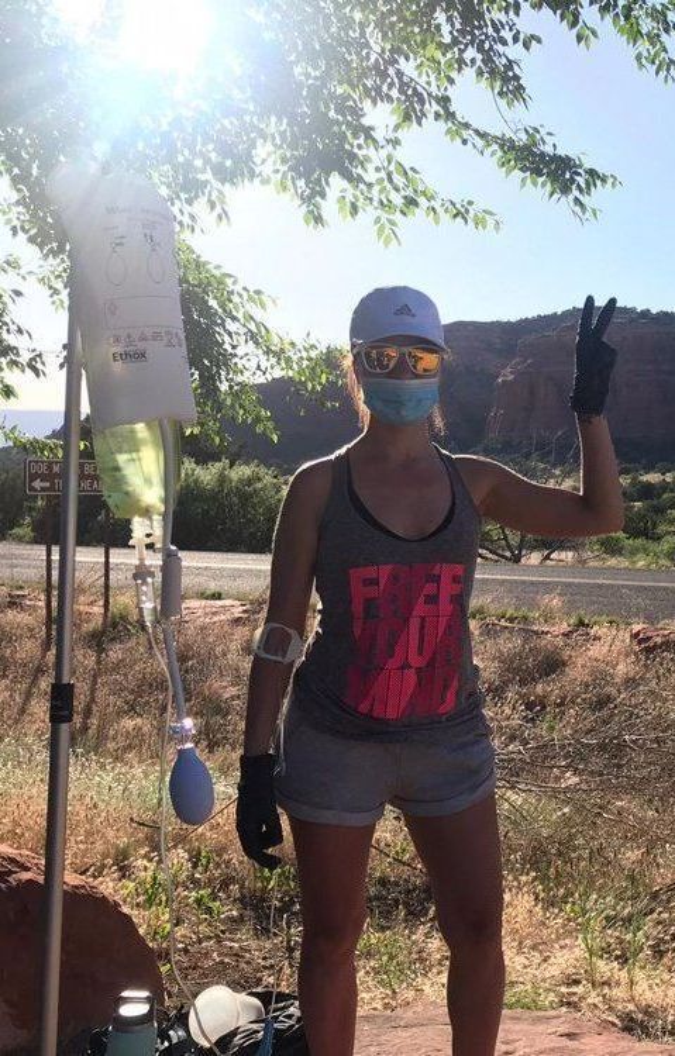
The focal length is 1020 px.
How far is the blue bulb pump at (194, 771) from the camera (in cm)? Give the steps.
Edges: (177, 722), (198, 826)
Actual span ≈ 20.2 cm
Apparent span = sqrt((198 - 177)^2 + (826 - 722)^2) = 106 px
Depth = focal length * actual span / apparent span = 1020 * 20.2 / 106 = 194.4 cm
